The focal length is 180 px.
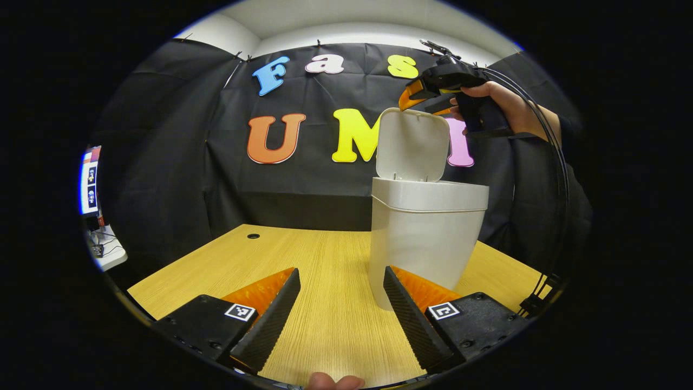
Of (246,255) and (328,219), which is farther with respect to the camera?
(328,219)

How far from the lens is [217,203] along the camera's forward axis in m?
0.745

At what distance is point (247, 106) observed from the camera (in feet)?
2.240

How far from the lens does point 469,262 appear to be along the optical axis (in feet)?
1.313

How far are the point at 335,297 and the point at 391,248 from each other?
0.193 meters

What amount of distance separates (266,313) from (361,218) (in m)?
0.689

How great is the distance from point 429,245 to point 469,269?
1.047 ft

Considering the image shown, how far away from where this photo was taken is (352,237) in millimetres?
675

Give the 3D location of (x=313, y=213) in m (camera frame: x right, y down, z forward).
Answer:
(-0.133, 0.073, 0.747)

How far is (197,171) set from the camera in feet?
2.040

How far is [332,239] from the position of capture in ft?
2.128

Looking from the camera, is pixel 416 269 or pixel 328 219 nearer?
pixel 416 269

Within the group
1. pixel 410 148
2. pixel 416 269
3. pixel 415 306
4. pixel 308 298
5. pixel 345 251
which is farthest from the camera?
pixel 345 251

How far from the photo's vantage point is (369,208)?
29.11 inches

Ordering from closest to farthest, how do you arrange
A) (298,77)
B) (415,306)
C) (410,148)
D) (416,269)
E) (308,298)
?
(415,306) < (416,269) < (308,298) < (410,148) < (298,77)

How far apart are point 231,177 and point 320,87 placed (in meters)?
0.672

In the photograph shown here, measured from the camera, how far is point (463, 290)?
28.0cm

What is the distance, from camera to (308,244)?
583mm

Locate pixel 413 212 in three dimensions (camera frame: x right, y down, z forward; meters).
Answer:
(0.090, 0.020, 0.212)

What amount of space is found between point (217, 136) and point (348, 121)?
68.2 cm

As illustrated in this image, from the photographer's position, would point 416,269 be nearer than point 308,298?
Yes

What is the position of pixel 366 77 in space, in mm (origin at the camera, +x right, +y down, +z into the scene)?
(113, -704, 673)

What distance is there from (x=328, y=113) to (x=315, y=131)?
11.7 centimetres
